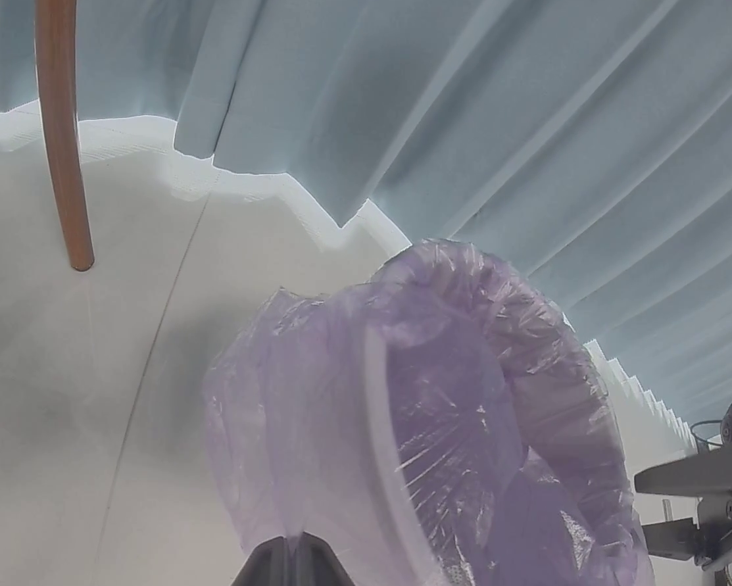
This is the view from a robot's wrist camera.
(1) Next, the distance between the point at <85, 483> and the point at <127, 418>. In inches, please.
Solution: about 2.8 in
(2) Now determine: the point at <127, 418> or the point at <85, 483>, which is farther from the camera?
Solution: the point at <127, 418>
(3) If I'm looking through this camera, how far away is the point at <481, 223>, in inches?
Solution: about 27.7 in
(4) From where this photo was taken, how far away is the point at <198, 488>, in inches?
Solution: about 9.7 in
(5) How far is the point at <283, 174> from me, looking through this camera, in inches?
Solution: about 24.1 in
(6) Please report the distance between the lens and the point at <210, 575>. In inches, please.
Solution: about 8.1 in
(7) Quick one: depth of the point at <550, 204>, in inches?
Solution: about 24.3 in
